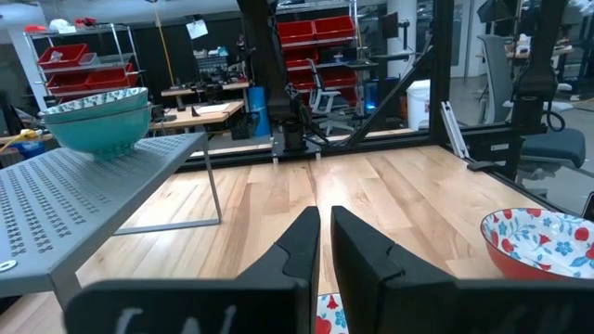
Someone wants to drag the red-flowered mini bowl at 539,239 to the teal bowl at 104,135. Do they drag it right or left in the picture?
Left.
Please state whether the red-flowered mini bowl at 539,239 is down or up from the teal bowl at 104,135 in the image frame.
Down.
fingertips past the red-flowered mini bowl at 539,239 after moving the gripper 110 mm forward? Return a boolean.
False
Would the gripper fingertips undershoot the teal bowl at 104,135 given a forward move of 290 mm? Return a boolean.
False
